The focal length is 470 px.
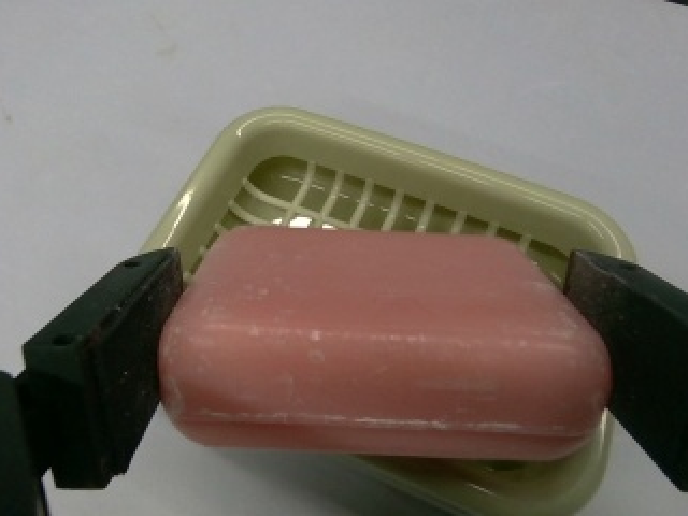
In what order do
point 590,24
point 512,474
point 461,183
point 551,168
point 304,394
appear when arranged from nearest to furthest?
point 304,394
point 512,474
point 461,183
point 551,168
point 590,24

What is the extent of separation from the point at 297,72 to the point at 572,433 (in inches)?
6.79

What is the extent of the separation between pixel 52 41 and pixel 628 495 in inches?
10.83

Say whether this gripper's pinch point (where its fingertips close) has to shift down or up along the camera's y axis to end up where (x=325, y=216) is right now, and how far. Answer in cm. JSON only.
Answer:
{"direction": "up", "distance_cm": 2.0}

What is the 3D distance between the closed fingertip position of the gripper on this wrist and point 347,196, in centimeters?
4.6

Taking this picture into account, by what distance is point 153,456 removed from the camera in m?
0.130

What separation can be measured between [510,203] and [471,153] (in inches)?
2.02

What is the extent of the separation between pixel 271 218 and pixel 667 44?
18.9 cm

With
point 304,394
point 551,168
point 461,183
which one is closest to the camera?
point 304,394

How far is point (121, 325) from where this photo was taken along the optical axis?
6.9 cm

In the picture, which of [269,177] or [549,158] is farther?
[549,158]

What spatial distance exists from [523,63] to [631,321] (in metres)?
0.154

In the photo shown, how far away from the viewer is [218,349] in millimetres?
71

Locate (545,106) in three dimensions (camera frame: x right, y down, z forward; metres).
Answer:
(0.080, -0.061, 0.188)

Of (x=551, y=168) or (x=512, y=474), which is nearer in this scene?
(x=512, y=474)

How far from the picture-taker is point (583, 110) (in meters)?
0.187

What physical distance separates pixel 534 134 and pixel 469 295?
0.408 ft

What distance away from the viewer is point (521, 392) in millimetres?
71

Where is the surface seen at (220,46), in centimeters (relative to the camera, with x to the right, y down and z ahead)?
(-5.5, -9.4, 20.4)

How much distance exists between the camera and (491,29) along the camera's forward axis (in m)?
0.209

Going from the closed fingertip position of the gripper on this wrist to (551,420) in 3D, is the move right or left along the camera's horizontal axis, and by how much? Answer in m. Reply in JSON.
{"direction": "right", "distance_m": 0.026}

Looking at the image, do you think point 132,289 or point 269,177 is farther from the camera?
point 269,177

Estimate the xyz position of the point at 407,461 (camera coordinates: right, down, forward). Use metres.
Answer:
(0.015, 0.048, 0.112)

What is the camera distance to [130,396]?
0.233 feet

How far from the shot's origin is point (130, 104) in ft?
0.622

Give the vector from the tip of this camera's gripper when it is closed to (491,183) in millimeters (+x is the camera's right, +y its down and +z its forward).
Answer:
(35, -27, 20)

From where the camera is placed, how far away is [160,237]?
0.126m
